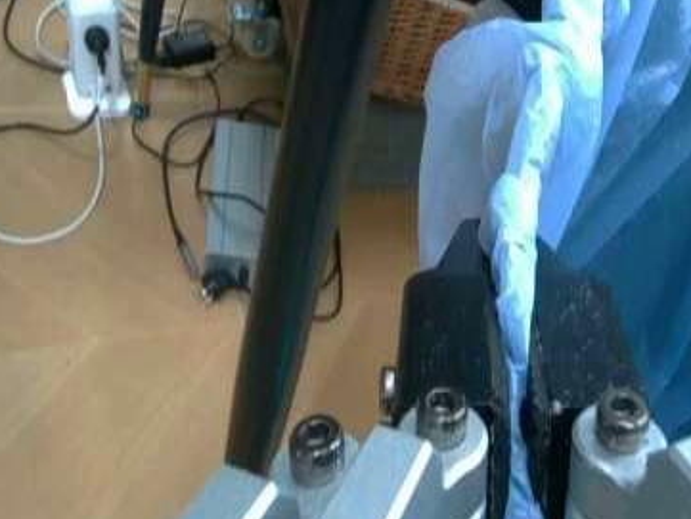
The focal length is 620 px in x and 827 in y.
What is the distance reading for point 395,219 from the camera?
1.183 meters

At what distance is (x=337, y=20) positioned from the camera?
1.124 ft

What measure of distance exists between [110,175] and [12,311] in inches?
9.42

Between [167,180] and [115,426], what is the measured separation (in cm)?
36.1

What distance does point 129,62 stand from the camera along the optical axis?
1189 mm

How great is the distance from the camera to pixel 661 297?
0.201m

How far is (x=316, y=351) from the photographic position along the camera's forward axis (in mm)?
985

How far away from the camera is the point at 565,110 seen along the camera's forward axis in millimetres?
109

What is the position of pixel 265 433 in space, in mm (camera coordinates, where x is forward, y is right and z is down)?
(496, -59, 101)

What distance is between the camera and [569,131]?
11.5 centimetres

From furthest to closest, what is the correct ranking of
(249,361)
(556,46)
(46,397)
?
(46,397)
(249,361)
(556,46)

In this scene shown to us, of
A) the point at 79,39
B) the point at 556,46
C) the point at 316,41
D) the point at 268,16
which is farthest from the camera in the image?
the point at 268,16

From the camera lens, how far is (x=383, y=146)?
3.809 feet

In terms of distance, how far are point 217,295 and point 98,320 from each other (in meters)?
0.164

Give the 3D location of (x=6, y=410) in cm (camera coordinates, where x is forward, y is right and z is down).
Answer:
(85.4, -41.8, 14.2)

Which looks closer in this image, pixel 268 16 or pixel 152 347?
pixel 152 347

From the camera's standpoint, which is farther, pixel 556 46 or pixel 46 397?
pixel 46 397

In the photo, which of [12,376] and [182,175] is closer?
[12,376]

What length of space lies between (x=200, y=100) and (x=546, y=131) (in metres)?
1.199

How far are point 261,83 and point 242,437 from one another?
0.895 meters

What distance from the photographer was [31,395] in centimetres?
87.0

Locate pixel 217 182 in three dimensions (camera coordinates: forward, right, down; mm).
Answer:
(1067, -204, -95)

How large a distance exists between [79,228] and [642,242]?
97.4 cm
